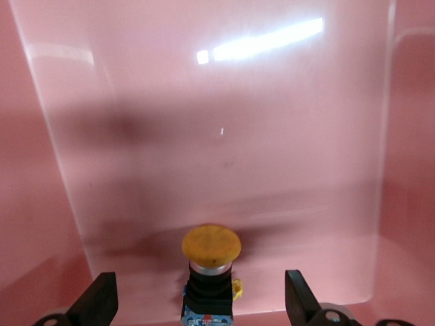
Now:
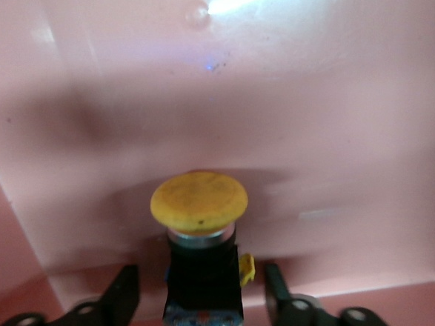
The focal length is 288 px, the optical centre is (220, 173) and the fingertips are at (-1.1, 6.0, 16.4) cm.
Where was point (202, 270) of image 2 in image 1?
[210, 288]
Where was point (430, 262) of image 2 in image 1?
[357, 290]
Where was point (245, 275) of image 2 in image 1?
[236, 293]
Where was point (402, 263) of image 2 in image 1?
[338, 290]
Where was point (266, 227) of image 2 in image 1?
[250, 262]
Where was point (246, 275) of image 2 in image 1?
[236, 293]
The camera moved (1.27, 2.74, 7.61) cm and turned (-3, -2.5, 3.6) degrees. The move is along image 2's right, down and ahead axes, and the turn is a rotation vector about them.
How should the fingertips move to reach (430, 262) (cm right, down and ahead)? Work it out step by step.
Match in image 1: (357, 290)
Lens distortion: small
With the camera's turn undone = (357, 290) rotated by (3, 2.5, -3.6) degrees = (377, 266)
Shift in x = 377 - 430 = -53 px
Pixels from centre = 377 - 220 = 157 px
Depth = (focal length × move right - pixels from centre × move ahead) / shift = (288 × 1.27 - 157 × 7.61) / (-53) = (365.76 - 1194.77) / (-53) = -829.01 / (-53) = 15.6 cm
Right of the camera ≈ 11.6 cm
Down from the camera ≈ 4.9 cm
Offset = (right, down, depth) - fingertips = (11.6, 4.9, 15.6) - (-1.1, 6.0, 16.4) = (12.7, -1.1, -0.8) cm
Between the fingers? no
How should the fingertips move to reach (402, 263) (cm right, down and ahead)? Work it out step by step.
Match in image 1: (338, 290)
Lens distortion: small
With the camera's turn undone = (338, 290) rotated by (3, 2.5, -3.6) degrees = (357, 267)
Shift in x = 357 - 402 = -45 px
Pixels from centre = 357 - 220 = 137 px
Depth = (focal length × move right - pixels from centre × move ahead) / shift = (288 × 1.27 - 137 × 7.61) / (-45) = (365.76 - 1042.57) / (-45) = -676.81 / (-45) = 15.0 cm
Right of the camera ≈ 9.6 cm
Down from the camera ≈ 4.8 cm
Offset = (right, down, depth) - fingertips = (9.6, 4.8, 15.0) - (-1.1, 6.0, 16.4) = (10.7, -1.2, -1.4) cm
Between the fingers? no
